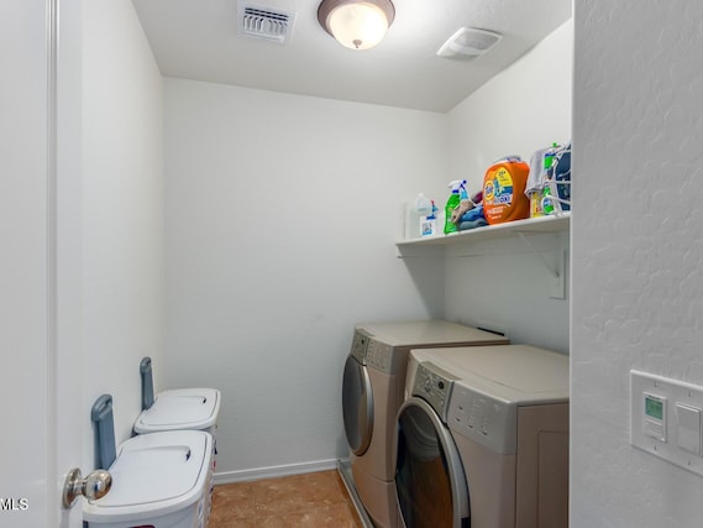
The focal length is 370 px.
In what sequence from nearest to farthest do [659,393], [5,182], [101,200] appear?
[5,182], [659,393], [101,200]

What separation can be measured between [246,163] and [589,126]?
194cm

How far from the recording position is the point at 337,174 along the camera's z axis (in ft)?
8.06

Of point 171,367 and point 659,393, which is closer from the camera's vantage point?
point 659,393

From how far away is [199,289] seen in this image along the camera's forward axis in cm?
220

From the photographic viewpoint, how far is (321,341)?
2417 mm

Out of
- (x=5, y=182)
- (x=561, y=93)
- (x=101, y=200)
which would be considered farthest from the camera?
(x=561, y=93)

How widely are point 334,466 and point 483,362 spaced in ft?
5.04

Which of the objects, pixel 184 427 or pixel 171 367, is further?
pixel 171 367

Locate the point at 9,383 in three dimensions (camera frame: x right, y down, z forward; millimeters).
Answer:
(-476, 166, 488)

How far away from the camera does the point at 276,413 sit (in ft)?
7.67

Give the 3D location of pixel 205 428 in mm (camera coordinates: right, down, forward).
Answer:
(-656, 735, 1611)

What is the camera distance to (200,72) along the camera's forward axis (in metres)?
2.10

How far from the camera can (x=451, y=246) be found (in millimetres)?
2614

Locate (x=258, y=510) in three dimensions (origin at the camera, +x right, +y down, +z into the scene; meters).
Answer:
(-0.51, 1.35, 1.99)

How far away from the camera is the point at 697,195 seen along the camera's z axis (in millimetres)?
597

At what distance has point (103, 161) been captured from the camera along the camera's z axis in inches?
46.8

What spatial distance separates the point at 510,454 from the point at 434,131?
2248mm

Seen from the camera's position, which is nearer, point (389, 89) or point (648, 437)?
point (648, 437)

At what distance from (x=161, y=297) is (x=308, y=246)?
36.5 inches

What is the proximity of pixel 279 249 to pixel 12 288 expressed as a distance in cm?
184

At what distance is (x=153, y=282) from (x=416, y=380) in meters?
1.43

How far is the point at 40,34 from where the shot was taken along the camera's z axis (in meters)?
0.59
